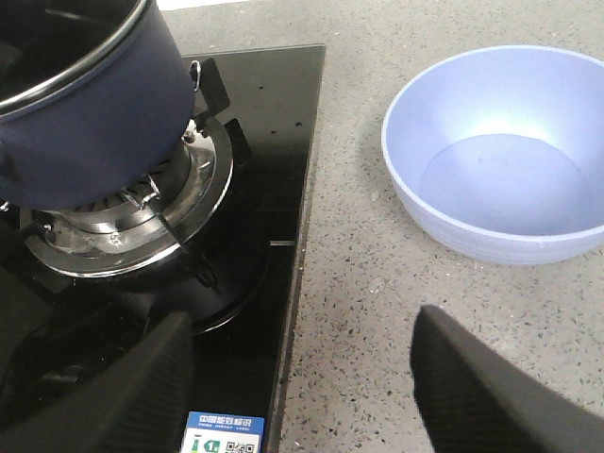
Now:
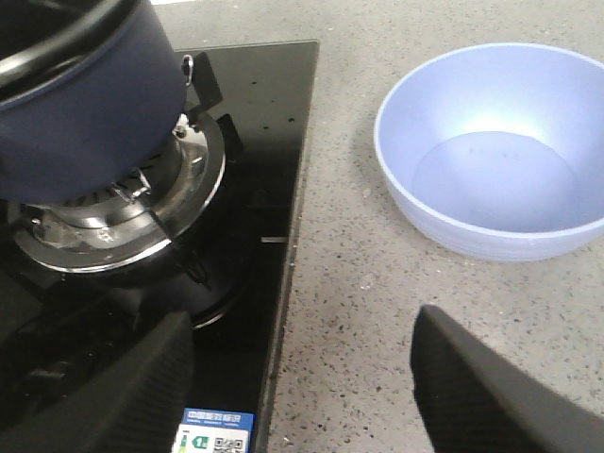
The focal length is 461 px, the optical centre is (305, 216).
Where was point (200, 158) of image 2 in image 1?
[208, 162]
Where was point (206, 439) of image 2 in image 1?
[217, 443]
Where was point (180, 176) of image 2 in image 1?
[189, 180]
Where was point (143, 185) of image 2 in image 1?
[153, 190]
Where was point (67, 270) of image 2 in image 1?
[78, 275]
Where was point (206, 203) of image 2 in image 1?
[214, 207]
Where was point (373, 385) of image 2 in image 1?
[383, 389]
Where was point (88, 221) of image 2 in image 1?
[98, 226]
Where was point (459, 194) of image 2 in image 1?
[467, 197]
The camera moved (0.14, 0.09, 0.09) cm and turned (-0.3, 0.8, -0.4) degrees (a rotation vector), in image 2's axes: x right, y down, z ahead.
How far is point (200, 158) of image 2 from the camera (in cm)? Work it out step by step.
Match in image 1: (208, 162)
Lens distortion: small
With the camera's turn undone = (208, 162) rotated by (0.3, -0.8, 0.4) degrees = (202, 159)
Shift in x = 202 - 200 = 2 px, too small to triangulate
Depth ≈ 37.4 cm
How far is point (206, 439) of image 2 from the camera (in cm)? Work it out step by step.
Match in image 1: (217, 443)
Lens distortion: small
With the camera's turn undone = (217, 443) rotated by (0.3, -0.8, 0.4) degrees = (209, 440)
Shift in x = 209 - 206 = 3 px, too small to triangulate
Depth ≈ 25.3 cm
